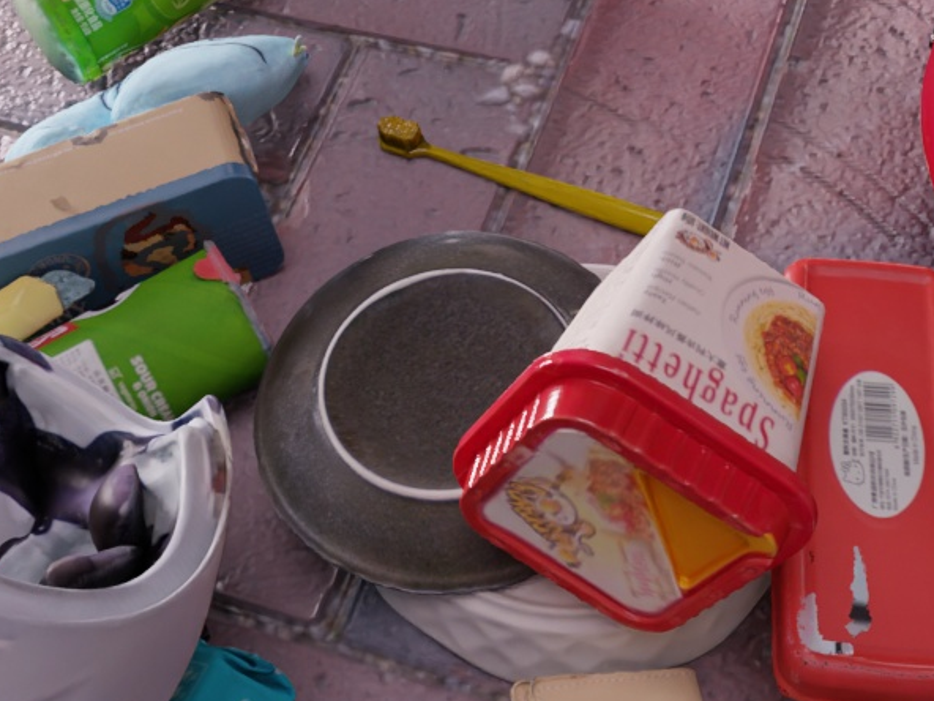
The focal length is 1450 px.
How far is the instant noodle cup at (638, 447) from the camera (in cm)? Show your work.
Opposite edges: (803, 287), (545, 577)
Actual size ≈ 14.9 cm
Apparent size = √((803 - 545)² + (577 - 287)²) = 388 px
Depth = focal length · actual size / apparent size = 1450 · 14.9 / 388 = 55.7 cm
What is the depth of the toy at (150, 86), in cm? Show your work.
Opposite edges: (5, 159), (305, 46)
Actual size ≈ 16.5 cm
Apparent size = √((305 - 5)² + (159 - 46)²) = 321 px
Depth = focal length · actual size / apparent size = 1450 · 16.5 / 321 = 74.5 cm
